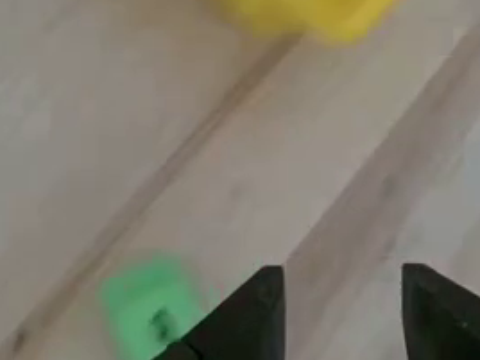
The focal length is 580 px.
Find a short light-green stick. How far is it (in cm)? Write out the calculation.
Position in the image: (149, 308)
Opposite edges: (109, 330), (194, 287)
Span in pixels = √((194 - 109)² + (330 - 287)²) = 95 px
Physical span ≈ 2.6 cm
Distance from the camera = focal length × physical span / span in pixels = 580 × 2.6 / 95 = 15.9 cm
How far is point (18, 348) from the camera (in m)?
0.153
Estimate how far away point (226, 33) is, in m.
0.176
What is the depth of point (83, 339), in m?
0.160
